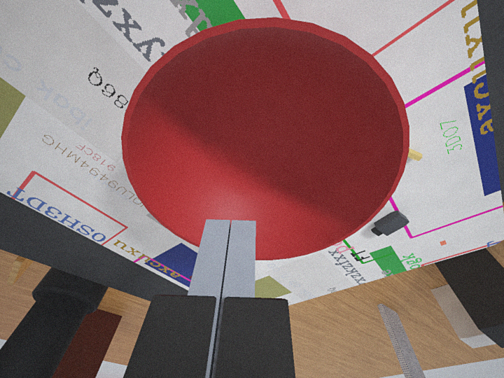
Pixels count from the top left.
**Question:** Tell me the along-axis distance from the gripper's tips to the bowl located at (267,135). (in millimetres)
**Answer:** 90 millimetres.

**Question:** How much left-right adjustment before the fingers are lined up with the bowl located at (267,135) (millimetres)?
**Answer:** 19 millimetres right.

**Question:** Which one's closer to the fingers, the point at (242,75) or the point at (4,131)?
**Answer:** The point at (242,75).

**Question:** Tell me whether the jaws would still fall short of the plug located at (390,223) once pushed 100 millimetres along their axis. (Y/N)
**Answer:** N.

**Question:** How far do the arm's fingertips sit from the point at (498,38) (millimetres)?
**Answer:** 196 millimetres.

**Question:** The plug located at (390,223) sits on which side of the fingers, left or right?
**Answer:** Right.

